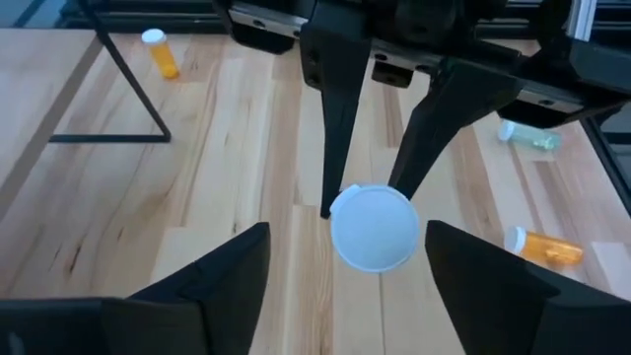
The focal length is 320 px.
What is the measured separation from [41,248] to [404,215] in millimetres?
383

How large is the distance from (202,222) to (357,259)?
0.902 ft

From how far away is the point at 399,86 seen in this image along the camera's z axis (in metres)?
0.178

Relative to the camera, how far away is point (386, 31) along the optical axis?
0.140 metres

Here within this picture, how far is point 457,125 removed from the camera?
0.136m

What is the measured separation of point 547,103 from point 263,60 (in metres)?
0.395

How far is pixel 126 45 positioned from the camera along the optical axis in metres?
0.484

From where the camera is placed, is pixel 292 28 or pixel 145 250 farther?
pixel 145 250

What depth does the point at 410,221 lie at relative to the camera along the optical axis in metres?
0.093

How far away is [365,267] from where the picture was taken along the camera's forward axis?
96mm

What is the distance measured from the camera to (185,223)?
33.4cm

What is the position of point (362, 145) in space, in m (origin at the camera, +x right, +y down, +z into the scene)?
(0.053, -0.043, 0.388)

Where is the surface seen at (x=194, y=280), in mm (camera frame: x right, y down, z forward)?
(-26, 21, 66)

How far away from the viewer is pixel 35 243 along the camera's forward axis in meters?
0.322

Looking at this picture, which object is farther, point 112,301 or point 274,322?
point 274,322

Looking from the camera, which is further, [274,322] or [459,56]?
[274,322]

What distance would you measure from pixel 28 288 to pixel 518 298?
401 millimetres

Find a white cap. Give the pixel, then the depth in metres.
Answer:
(375, 227), 0.094 metres
